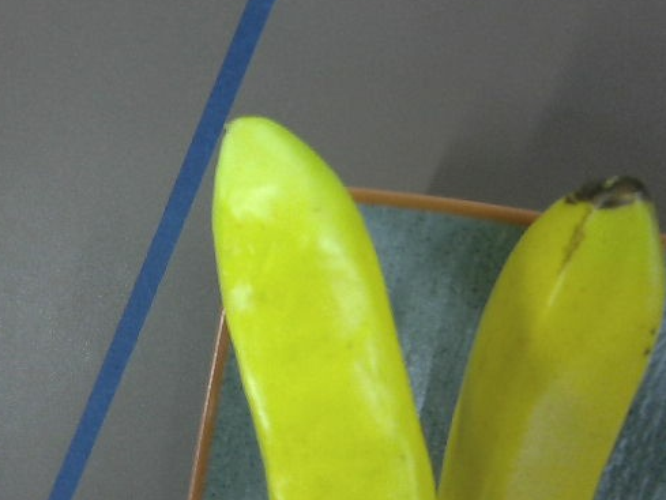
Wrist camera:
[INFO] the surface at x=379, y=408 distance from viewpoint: 14 centimetres
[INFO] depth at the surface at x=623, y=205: 14 centimetres
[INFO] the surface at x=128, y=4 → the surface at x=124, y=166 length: 7 centimetres
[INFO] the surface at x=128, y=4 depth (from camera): 25 centimetres
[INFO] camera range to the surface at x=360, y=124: 24 centimetres
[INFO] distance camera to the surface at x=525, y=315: 15 centimetres
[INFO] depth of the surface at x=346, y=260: 14 centimetres
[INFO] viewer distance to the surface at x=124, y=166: 26 centimetres
